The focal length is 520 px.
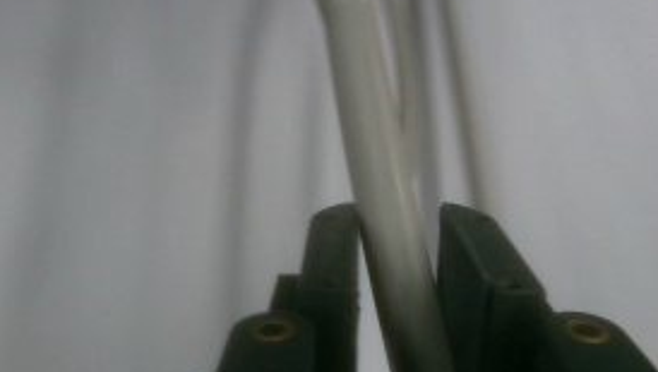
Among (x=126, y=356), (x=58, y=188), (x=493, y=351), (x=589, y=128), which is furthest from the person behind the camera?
(x=589, y=128)

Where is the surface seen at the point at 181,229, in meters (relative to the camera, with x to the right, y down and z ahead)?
(-0.056, 0.017, 0.202)

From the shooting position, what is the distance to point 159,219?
0.20 meters

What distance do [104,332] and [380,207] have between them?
143 millimetres

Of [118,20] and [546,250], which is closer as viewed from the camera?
[546,250]

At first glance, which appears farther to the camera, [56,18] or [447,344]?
[56,18]

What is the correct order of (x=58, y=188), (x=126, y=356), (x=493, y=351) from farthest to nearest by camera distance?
(x=58, y=188), (x=126, y=356), (x=493, y=351)

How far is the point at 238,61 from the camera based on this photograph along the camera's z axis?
0.23 meters

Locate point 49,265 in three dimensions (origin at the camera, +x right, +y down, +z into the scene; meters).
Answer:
(-0.103, 0.030, 0.195)

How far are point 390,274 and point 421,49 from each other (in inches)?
6.63

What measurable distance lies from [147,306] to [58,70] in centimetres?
10.7

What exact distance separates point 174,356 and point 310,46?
0.452 feet

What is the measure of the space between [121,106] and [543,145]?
17.8 centimetres

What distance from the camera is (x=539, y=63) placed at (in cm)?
23.6

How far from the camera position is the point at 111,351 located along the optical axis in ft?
0.61

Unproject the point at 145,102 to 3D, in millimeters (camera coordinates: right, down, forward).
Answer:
(-75, -34, 219)

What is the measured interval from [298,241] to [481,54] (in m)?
0.12

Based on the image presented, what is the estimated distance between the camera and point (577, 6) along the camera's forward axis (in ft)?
0.81

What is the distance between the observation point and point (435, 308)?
3.41 inches

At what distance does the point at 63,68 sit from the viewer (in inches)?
8.76

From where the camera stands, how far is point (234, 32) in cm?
23.2

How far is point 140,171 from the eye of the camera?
0.686ft

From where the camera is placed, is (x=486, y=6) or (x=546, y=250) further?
(x=486, y=6)
